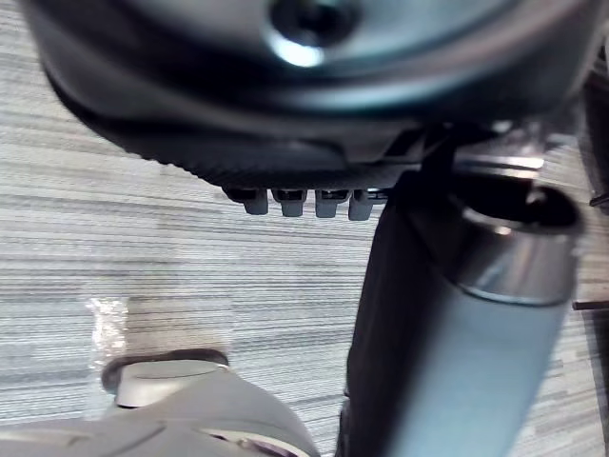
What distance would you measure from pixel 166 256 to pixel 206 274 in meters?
0.07

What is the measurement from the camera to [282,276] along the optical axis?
1.895 ft

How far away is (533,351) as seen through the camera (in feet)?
0.12

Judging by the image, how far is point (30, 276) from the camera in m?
0.43

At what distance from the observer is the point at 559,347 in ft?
2.80

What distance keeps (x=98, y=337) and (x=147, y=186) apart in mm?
262

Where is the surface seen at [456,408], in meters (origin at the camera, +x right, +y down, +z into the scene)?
(0.020, 0.023, 0.040)

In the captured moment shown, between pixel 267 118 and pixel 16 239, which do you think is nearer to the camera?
pixel 267 118

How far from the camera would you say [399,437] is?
0.05 metres

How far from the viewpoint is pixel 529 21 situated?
0.109 ft

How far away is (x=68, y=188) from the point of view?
1.530ft

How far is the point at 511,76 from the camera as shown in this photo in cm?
3.8

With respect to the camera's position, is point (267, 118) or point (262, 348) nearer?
point (267, 118)

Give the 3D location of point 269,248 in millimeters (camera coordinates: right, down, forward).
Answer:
(-93, 13, 576)

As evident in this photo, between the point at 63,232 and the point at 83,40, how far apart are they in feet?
1.83

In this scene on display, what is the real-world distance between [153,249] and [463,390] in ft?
1.81

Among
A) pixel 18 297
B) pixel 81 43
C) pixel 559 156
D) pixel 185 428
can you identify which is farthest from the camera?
pixel 559 156

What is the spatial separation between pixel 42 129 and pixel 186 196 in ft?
0.80

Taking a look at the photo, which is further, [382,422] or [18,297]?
[18,297]

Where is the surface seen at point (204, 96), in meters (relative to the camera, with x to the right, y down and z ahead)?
(-0.017, -0.022, 0.044)

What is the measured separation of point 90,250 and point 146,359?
0.654 feet

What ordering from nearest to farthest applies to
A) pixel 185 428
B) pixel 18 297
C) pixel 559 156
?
pixel 185 428 → pixel 18 297 → pixel 559 156

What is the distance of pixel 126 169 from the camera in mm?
501
